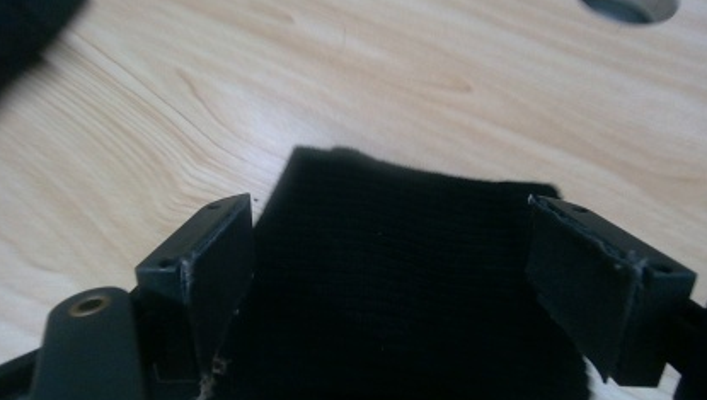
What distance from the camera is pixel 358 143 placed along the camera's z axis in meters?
0.155

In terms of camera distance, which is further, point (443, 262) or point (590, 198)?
point (590, 198)

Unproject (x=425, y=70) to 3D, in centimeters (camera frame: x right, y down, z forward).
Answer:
(3.3, -6.1, 17.4)

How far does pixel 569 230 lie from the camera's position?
80 millimetres

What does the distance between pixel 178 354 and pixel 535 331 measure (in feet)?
0.283

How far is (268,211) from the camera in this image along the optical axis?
0.128 meters

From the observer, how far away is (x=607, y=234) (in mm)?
74

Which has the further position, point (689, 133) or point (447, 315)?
point (689, 133)

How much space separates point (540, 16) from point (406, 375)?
0.617 ft

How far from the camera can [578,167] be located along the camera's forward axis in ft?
0.484

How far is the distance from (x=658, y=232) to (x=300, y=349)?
13.3 centimetres

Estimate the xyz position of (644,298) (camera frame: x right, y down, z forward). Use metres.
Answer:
(0.050, 0.017, 0.063)

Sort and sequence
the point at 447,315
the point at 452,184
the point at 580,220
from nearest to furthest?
the point at 580,220, the point at 447,315, the point at 452,184

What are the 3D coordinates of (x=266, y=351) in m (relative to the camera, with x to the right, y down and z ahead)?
(-0.023, 0.040, 0.097)

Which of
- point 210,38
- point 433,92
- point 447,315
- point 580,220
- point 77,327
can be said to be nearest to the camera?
point 77,327

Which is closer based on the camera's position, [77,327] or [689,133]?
[77,327]

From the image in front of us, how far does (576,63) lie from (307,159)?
135 mm

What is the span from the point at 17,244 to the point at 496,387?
0.563ft

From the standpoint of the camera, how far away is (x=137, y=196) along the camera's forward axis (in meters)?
0.146

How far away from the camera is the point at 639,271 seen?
6.3cm

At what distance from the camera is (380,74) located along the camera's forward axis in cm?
17.3

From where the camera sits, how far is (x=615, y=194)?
0.141m

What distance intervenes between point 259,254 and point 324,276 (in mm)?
22
